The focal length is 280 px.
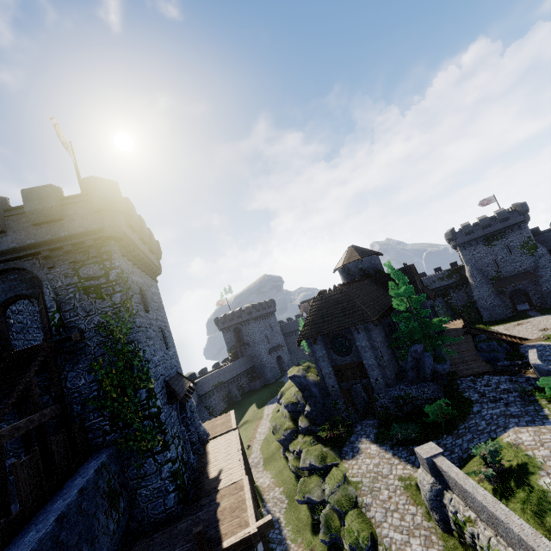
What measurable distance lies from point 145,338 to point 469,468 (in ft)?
57.3

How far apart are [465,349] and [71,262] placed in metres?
30.8

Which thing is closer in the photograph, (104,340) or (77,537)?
(77,537)

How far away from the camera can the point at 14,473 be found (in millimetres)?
7777

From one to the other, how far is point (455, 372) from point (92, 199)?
26837 millimetres

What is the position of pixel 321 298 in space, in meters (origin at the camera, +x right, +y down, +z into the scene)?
(4.21, 2.08, 25.16)

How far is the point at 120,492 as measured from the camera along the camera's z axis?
1179 cm

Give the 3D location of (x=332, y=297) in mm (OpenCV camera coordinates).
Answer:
(5075, 1946, 24422)

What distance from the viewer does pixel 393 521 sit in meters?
13.6

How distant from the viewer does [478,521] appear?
34.5ft

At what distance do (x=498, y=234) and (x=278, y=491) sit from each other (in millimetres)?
50755

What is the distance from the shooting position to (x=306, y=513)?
1805cm

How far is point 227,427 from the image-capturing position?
22.0 metres

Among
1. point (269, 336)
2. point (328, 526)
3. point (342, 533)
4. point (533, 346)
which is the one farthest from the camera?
point (269, 336)

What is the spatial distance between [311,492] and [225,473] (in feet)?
20.8

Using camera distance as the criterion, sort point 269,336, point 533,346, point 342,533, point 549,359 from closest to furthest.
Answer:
point 342,533 < point 549,359 < point 533,346 < point 269,336

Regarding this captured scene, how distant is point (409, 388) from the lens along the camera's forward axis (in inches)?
796

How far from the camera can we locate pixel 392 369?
2197 centimetres

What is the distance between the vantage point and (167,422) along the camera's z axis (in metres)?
14.2

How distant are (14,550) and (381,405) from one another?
2072 centimetres

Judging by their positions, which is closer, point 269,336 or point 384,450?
point 384,450

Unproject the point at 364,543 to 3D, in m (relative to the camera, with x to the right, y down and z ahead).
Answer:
(4.19, 12.60, 12.95)
